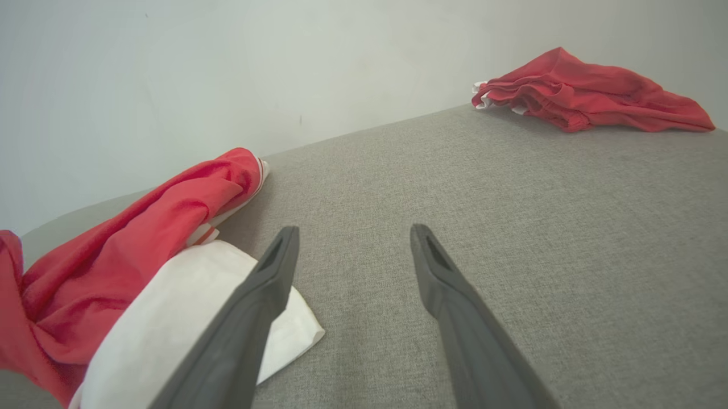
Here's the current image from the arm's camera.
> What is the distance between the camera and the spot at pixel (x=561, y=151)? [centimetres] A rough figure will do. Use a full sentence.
From the viewpoint of this photo, the spot at pixel (x=561, y=151) is 24 centimetres away.
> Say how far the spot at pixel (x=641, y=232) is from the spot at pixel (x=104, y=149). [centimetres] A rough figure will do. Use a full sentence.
Between the spot at pixel (x=641, y=232) and the spot at pixel (x=104, y=149), the distance is 88 centimetres.
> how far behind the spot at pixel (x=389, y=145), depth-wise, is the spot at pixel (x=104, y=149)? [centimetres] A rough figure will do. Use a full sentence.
Depth-wise, the spot at pixel (x=104, y=149) exceeds the spot at pixel (x=389, y=145) by 26 centimetres.
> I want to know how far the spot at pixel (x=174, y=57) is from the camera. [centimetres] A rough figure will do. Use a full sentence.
Along the camera's viewing axis, the spot at pixel (x=174, y=57) is 49 centimetres out.
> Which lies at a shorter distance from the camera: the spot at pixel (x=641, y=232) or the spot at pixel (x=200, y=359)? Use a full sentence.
Between the spot at pixel (x=200, y=359) and the spot at pixel (x=641, y=232), the nearer to the camera turns out to be the spot at pixel (x=200, y=359).
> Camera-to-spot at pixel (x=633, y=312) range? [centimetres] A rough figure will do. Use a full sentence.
Looking through the camera, the spot at pixel (x=633, y=312) is about 13 centimetres away.
